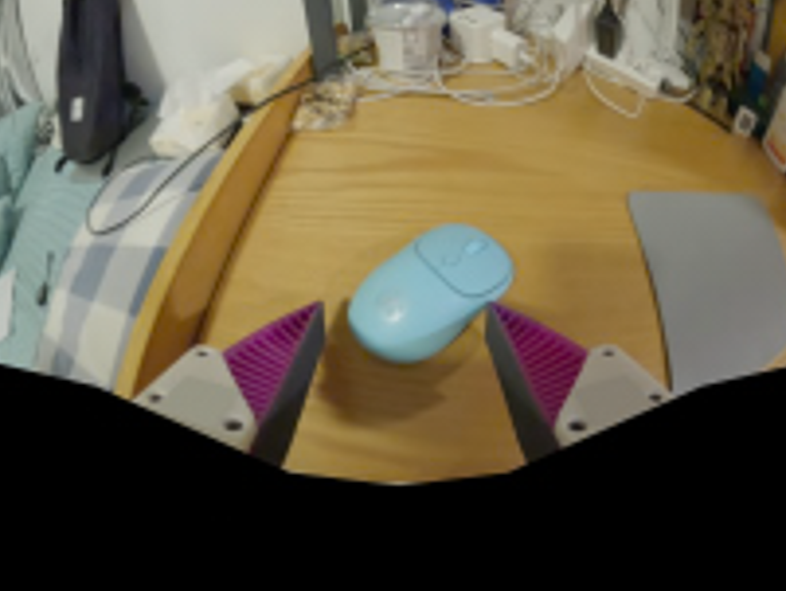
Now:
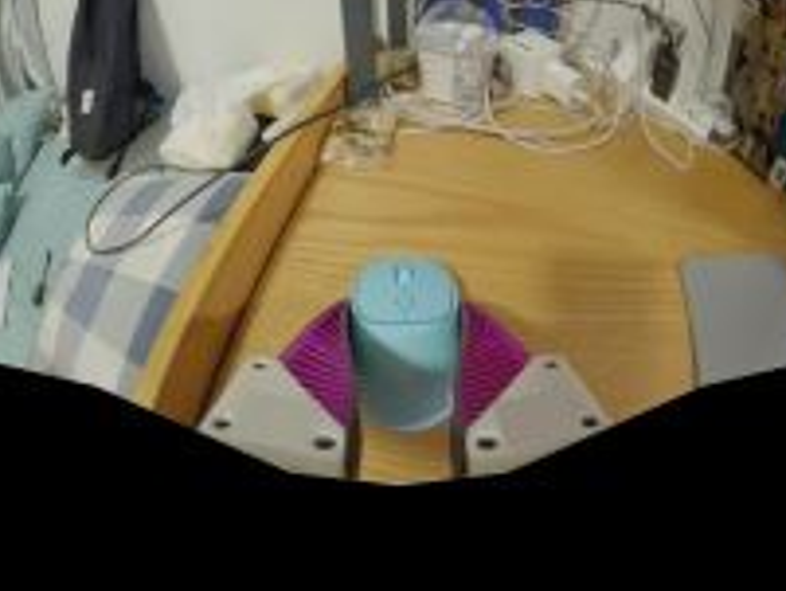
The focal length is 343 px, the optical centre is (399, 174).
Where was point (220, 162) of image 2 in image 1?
[206, 143]
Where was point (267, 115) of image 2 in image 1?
[246, 102]
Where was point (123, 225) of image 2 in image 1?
[121, 207]
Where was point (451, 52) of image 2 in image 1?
[400, 28]
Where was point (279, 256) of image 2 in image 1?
[260, 206]
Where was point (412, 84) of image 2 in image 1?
[370, 59]
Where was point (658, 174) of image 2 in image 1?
[604, 121]
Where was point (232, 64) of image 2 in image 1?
[211, 61]
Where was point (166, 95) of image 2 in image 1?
[151, 98]
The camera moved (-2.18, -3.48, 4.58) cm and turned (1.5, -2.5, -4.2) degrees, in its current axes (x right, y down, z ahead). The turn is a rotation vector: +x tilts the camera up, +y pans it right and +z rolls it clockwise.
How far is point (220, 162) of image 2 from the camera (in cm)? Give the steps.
Match in image 1: (206, 143)
Lens distortion: too large to triangulate
Estimated depth ≈ 43.2 cm
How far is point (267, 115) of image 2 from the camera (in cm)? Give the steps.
Match in image 1: (246, 102)
Lens distortion: too large to triangulate
Estimated depth ≈ 52.3 cm
